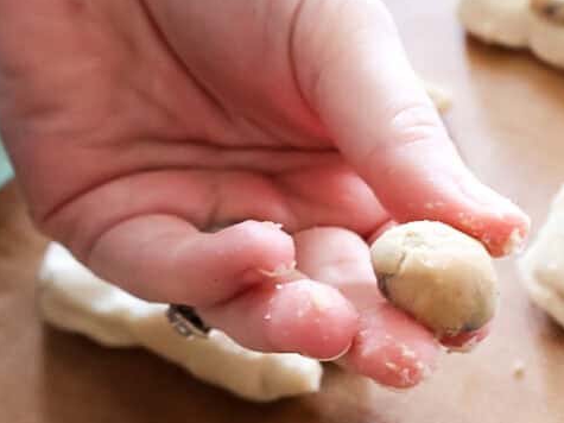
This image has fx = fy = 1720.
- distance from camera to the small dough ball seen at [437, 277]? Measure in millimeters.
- 284 mm
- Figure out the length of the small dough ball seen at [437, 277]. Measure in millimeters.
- 23 mm
